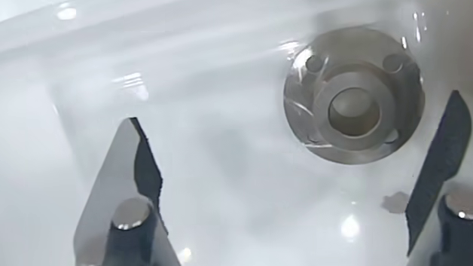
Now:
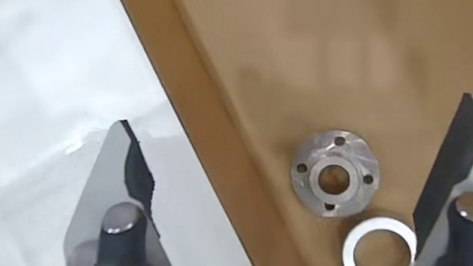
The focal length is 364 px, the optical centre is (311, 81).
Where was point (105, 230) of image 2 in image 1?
on the gripper
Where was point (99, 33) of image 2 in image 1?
out of view
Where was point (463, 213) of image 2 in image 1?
on the gripper
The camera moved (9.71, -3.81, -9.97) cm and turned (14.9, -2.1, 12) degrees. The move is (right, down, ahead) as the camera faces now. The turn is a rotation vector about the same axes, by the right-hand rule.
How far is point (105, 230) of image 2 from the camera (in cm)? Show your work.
Same point in image 1: it moves with the camera, so can't triangulate
Depth: about 7.7 cm
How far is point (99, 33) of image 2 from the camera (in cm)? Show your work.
Same point in image 1: out of view, so can't triangulate
Depth: about 24.2 cm
